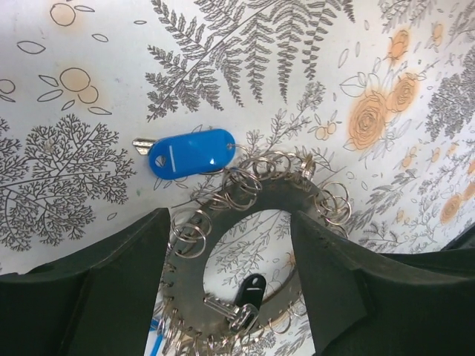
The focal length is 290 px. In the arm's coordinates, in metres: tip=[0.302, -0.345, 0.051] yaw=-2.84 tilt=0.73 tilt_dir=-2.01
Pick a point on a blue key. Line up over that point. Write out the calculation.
Blue key: pixel (203, 151)
Spot straight below the gripper: (204, 196)
Error right in the image ≈ -0.002 m
Error up in the image ≈ 0.029 m
Image right, in the arm's axes = (cos(yaw), sin(yaw)) = (cos(-2.84), sin(-2.84)) = (-0.955, -0.297)
Image up, in the arm's axes = (-sin(yaw), cos(yaw)) = (0.297, -0.955)
Move = error right × image right + error up × image up = -0.002 × (-0.955, -0.297) + 0.029 × (0.297, -0.955) = (0.011, -0.027) m
Target = tip + move = (0.302, -0.345) + (0.011, -0.027) = (0.313, -0.372) m
Distance to move = √(0.011² + (-0.027)²) = 0.029 m
Already lined up (within 0.02 m)? 0.029 ≥ 0.02, so no
